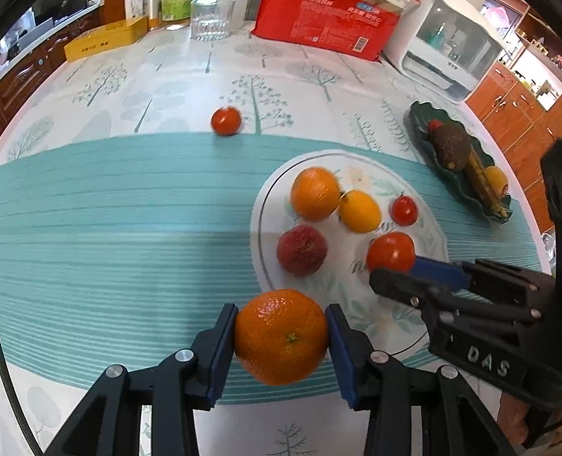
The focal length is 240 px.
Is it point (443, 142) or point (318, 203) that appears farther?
point (443, 142)

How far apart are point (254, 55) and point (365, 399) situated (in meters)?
0.44

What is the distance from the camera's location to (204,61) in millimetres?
292

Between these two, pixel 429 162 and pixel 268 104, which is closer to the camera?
pixel 268 104

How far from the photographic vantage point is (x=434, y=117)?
0.34 m

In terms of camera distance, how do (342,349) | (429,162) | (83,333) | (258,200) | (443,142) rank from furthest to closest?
(429,162)
(443,142)
(258,200)
(83,333)
(342,349)

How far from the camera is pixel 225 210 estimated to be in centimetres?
18.3

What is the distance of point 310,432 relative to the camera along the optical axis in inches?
4.68

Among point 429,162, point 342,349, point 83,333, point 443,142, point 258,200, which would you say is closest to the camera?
point 342,349

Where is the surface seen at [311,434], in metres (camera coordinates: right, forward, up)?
(0.021, 0.118, -0.138)

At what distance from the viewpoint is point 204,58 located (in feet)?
0.97

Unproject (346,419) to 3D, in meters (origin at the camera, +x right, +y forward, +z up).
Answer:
(0.048, 0.127, -0.134)

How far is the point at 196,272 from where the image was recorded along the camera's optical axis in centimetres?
15.6

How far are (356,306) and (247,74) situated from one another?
0.32 meters

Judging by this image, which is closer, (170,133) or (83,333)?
(83,333)

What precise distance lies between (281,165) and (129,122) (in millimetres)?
174

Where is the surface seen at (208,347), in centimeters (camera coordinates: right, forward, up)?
(-2.6, 7.6, -4.2)

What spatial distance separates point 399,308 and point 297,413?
116 millimetres

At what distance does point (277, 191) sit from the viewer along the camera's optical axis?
201mm

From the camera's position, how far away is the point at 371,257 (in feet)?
0.53

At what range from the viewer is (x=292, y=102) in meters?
0.27

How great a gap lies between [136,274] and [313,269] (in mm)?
123

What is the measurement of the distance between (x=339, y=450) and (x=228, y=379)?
99mm
